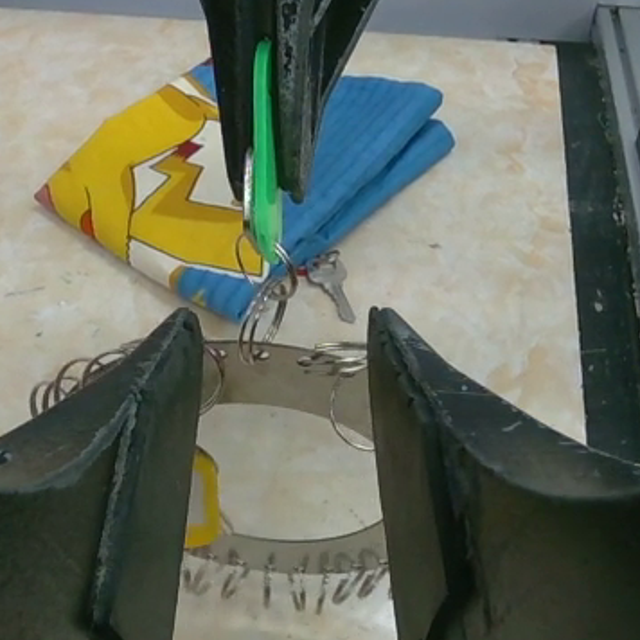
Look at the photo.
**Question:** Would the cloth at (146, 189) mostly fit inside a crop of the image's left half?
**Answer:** yes

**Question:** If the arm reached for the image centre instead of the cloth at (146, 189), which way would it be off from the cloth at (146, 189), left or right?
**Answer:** right

